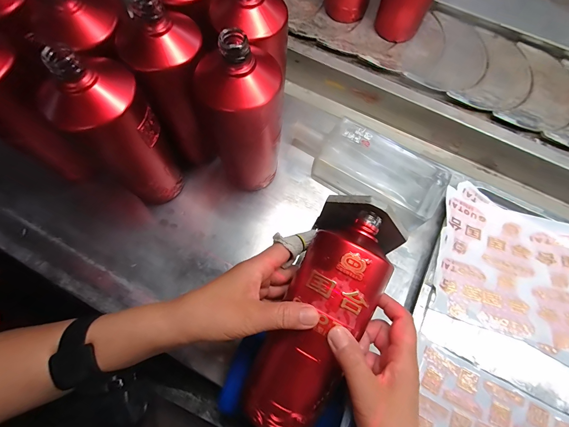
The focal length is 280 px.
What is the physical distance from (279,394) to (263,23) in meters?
0.36

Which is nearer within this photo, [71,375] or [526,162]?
[71,375]

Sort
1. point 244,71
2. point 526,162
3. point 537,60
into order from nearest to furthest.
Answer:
point 244,71, point 526,162, point 537,60

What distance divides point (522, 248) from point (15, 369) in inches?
23.10

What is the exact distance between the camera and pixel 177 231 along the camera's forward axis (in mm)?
402

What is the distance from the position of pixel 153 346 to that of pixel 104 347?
40 millimetres

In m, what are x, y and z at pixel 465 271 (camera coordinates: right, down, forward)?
(0.250, 0.079, 0.392)

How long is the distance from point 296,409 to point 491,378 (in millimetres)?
267

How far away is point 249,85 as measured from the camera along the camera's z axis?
0.26 metres

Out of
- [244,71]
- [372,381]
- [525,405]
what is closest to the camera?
[372,381]

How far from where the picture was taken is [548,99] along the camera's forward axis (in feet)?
1.54

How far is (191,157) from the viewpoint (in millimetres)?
430

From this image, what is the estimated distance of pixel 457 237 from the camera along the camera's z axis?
0.40 meters

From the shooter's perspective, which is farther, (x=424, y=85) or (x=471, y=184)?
(x=424, y=85)

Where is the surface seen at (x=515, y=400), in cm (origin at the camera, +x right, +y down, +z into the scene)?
(27.9, 22.6, 34.4)

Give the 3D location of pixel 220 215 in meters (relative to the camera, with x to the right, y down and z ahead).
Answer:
(-0.093, 0.002, 0.415)

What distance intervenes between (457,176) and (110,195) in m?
0.53

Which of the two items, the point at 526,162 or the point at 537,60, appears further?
the point at 537,60

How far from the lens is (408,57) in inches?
19.12

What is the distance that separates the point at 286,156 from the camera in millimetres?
456

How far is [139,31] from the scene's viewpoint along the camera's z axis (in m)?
0.28

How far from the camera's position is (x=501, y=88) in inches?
18.59

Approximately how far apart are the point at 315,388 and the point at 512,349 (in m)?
0.29
